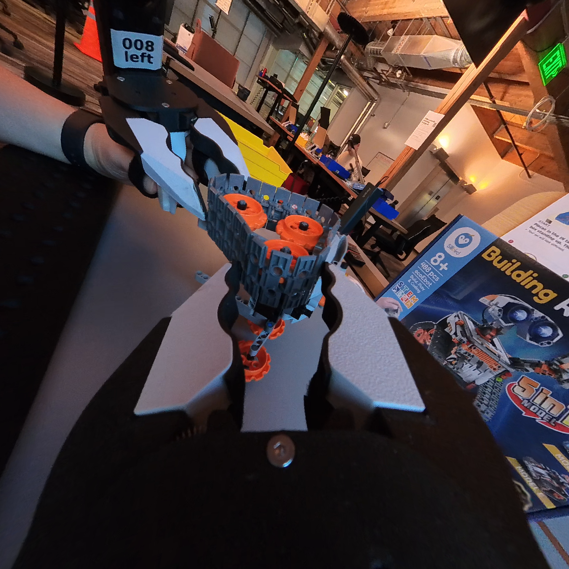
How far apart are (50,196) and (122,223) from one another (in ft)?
0.211

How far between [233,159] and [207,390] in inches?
7.57

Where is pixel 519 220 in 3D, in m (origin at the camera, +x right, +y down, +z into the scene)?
(0.405, -0.109, 0.411)

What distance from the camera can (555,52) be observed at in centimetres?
266.3

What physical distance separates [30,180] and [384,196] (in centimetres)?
263.5

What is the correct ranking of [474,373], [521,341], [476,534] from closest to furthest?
[476,534] → [521,341] → [474,373]

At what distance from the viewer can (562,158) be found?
410.6 cm

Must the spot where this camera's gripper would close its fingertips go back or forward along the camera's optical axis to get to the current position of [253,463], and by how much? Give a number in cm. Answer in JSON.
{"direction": "back", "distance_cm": 10.5}

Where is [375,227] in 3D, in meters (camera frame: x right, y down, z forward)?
(0.949, -0.601, 2.501)

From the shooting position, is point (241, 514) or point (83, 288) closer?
point (241, 514)

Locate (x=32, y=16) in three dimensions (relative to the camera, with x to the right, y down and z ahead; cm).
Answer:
(-336.0, -358.2, 318.6)

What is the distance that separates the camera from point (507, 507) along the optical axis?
45 mm

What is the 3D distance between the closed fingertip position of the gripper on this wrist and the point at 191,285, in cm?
15.3

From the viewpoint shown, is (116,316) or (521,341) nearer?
(116,316)

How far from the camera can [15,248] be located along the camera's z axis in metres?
0.170

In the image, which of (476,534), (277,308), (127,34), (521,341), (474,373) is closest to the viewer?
(476,534)

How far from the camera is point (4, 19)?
255.3cm

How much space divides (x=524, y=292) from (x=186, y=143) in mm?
421

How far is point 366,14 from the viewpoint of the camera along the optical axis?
465.6 cm

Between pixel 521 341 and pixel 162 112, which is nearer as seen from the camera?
pixel 162 112

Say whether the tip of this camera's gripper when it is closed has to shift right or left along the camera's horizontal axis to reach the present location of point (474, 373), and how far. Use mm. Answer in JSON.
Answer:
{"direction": "right", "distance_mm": 256}

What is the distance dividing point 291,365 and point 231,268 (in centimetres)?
17.3

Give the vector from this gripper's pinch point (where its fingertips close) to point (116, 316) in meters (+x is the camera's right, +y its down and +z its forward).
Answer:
(-0.136, 0.040, 0.042)

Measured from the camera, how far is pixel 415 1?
12.190 ft

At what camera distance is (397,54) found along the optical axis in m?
4.089

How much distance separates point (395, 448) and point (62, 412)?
179 millimetres

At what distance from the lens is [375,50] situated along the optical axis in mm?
4653
